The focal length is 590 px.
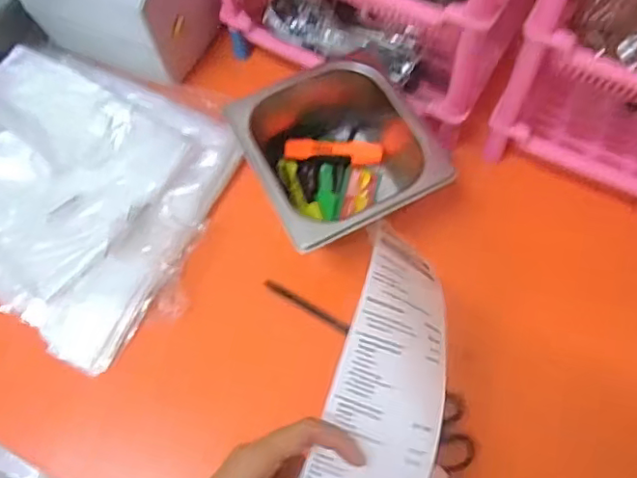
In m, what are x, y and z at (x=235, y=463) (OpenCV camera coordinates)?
(-0.052, 0.140, 0.386)

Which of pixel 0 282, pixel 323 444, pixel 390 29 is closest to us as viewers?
pixel 323 444

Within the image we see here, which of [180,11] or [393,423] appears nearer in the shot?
[393,423]

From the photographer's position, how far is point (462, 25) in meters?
0.471

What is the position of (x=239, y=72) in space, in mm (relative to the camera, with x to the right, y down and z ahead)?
(-95, -204, 712)

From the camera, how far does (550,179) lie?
25.77 inches

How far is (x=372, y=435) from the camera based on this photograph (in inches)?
15.81

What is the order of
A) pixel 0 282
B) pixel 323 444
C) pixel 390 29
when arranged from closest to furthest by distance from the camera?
pixel 323 444 < pixel 0 282 < pixel 390 29

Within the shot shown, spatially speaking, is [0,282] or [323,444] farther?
[0,282]

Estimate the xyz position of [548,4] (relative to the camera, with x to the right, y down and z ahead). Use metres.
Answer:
(0.178, -0.182, 0.434)

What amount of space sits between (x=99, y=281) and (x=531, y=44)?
44.9 cm

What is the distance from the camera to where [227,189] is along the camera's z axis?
63.4 centimetres

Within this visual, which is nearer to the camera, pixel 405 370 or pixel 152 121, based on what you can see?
pixel 405 370

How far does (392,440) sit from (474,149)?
0.375 meters

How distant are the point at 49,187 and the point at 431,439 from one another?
1.495 feet

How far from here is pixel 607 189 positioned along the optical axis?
0.633m

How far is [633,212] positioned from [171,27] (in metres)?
0.534

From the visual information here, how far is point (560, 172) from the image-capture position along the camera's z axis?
2.132 feet

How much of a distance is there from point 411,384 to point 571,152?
0.379 metres

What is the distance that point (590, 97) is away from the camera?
0.619m

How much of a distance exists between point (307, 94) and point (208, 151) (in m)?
0.125

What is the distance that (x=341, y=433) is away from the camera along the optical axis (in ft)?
1.317

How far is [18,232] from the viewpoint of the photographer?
0.599 meters
